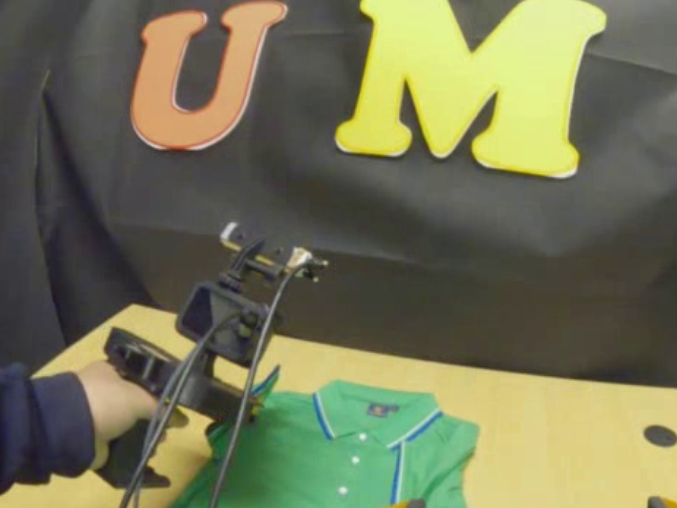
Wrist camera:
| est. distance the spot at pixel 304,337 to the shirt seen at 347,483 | 375 millimeters. |
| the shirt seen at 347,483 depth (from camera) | 469 millimeters. |
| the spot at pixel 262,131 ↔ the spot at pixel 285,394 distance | 456 millimeters. |
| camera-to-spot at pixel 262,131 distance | 747 millimeters. |
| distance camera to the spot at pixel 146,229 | 858 millimeters. |
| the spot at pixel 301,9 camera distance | 694 millimeters. |
